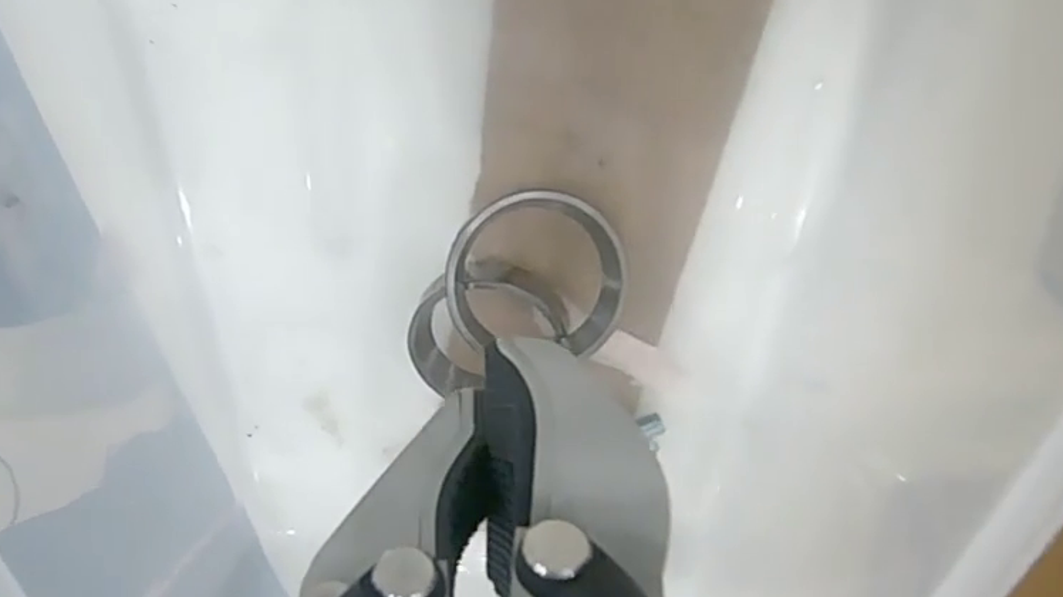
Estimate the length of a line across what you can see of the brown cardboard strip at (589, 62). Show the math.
True span ≈ 6.0 cm
Opposite edges: (490, 44), (743, 92)
Apparent span = √((743 − 490)² + (92 − 44)²) = 258 px
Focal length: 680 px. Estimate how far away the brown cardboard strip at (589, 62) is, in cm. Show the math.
Depth = focal length × true span ÷ apparent span = 680 × 6.0 ÷ 258 = 15.8 cm
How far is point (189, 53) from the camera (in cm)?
16.9
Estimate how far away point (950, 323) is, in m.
0.185
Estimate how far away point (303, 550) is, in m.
0.291
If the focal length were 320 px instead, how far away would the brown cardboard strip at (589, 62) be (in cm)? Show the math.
Depth = focal length × true span ÷ apparent span = 320 × 6.0 ÷ 258 = 7.4 cm
